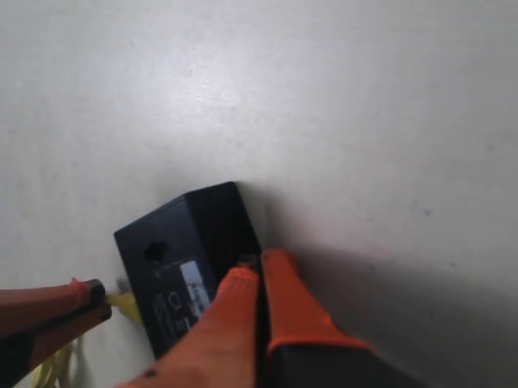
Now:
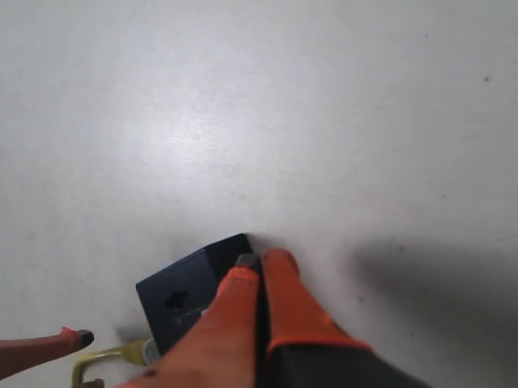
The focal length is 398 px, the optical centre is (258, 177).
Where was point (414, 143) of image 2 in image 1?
[456, 78]
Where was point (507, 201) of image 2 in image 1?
out of view
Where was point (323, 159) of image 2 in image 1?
[336, 100]
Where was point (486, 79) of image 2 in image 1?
out of view
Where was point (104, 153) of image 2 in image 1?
[91, 93]
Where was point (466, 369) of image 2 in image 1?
[493, 357]
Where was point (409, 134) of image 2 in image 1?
[450, 66]
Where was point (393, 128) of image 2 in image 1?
[430, 59]
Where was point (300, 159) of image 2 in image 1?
[309, 100]
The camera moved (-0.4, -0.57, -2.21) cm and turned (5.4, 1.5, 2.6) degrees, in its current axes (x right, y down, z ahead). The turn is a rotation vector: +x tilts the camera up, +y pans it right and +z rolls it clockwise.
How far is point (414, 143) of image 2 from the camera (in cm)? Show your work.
In image 1: (456, 78)
Lens distortion: small
Without the rotation = (456, 78) rotated by (-5.4, -1.5, -2.6) degrees = (436, 110)
Disparity in y = 110 - 143 = -33 px
Pixels from centre = 110 - 177 = -67 px
Depth = (focal length · move down - pixels from centre · move ahead) / disparity = (398 · (-0.57) - (-67) · (-2.21)) / (-33) = (-226.86 - 148.07) / (-33) = -374.93 / (-33) = 11.4 cm
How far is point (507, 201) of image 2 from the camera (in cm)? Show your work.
In image 1: out of view, so can't triangulate
Depth by eye ≈ 10.2 cm
